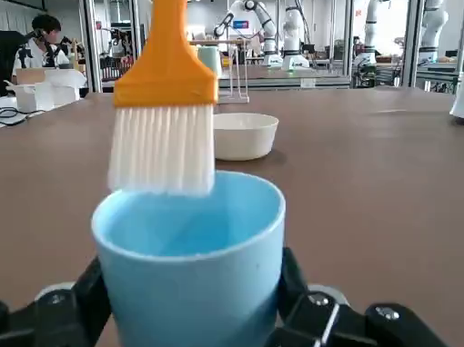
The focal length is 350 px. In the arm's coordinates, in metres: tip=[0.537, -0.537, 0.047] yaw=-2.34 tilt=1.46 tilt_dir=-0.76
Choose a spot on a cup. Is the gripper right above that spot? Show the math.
Cup: at (190, 271)
Spot straight below the gripper: (199, 259)
Gap right in the picture ≈ 0.002 m
Gap up in the picture ≈ -0.051 m
Picture right, in the arm's axes = (cos(yaw), sin(yaw)) = (cos(-2.34), sin(-2.34)) = (-0.696, -0.718)
Picture up, in the arm's axes = (-sin(yaw), cos(yaw)) = (0.718, -0.696)
Move = gap right × picture right + gap up × picture up = 0.002 × (-0.696, -0.718) + (-0.051) × (0.718, -0.696) = (-0.038, 0.034) m
Target = tip + move = (0.537, -0.537) + (-0.038, 0.034) = (0.499, -0.503) m
Distance to move = √((-0.038)² + 0.034²) = 0.051 m
Lined up (within 0.02 m)? 0.051 ≥ 0.02, so no
